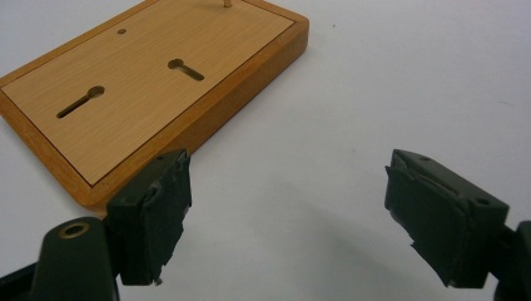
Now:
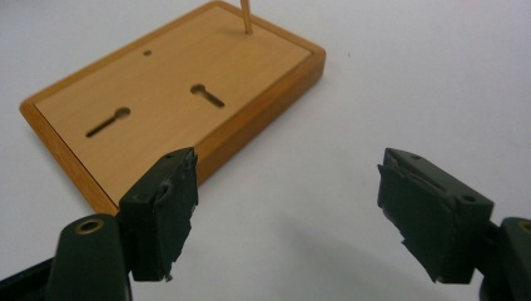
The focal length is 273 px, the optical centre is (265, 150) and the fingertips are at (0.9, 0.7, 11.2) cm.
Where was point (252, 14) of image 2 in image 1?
out of view
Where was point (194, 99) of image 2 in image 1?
[172, 74]
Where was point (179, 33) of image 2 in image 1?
[155, 10]
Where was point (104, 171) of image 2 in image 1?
[77, 150]
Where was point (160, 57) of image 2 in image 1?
[136, 34]
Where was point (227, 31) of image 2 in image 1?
[205, 6]
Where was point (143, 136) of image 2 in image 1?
[118, 113]
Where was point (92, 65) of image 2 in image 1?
[63, 46]
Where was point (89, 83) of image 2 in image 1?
[60, 64]
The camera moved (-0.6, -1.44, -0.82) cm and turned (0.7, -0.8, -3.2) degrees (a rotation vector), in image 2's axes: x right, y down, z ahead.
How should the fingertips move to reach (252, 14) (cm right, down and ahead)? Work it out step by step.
In image 1: out of view, so can't triangulate
Depth ≈ 22.2 cm
Right of the camera = (x - centre x) · depth / focal length = (252 - 265) · 22.2 / 273 = -1.1 cm
Down from the camera = (y - centre y) · depth / focal length = (14 - 150) · 22.2 / 273 = -11.1 cm
Offset = (right, down, depth) - fingertips = (-1.1, -11.1, 22.2) - (0.9, 0.7, 11.2) = (-2.0, -11.8, 11.0) cm
Is that point where the fingertips would close? no
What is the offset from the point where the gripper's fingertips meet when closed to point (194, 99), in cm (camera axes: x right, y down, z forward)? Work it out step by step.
In image 1: (172, 74)
Lens distortion: small
With the camera's turn undone = (172, 74) rotated by (-0.7, 0.8, 3.2) degrees = (181, 73)
Parallax in y = 73 - 99 = -26 px
Pixels from centre = 73 - 150 = -77 px
Depth = (focal length · move down - pixels from centre · move ahead) / parallax = (273 · (-1.44) - (-77) · (-0.82)) / (-26) = (-393.12 - 63.14) / (-26) = -456.26 / (-26) = 17.5 cm
Right of the camera = (x - centre x) · depth / focal length = (194 - 265) · 17.5 / 273 = -4.6 cm
Down from the camera = (y - centre y) · depth / focal length = (99 - 150) · 17.5 / 273 = -3.3 cm
Offset = (right, down, depth) - fingertips = (-4.6, -3.3, 17.5) - (0.9, 0.7, 11.2) = (-5.5, -4.0, 6.3) cm
Is that point where the fingertips would close? no
